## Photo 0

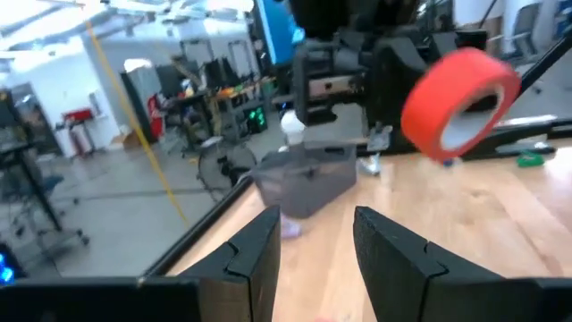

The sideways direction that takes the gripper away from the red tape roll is left.
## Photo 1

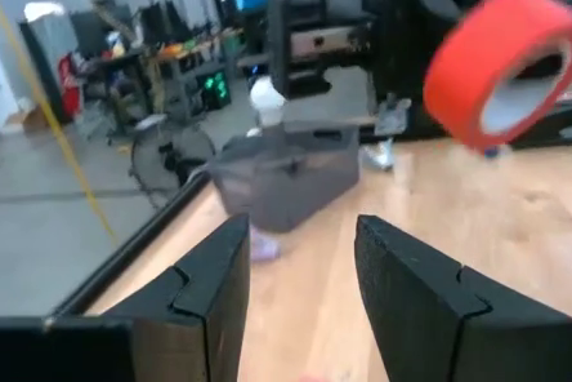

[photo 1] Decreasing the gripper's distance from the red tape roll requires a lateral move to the right.
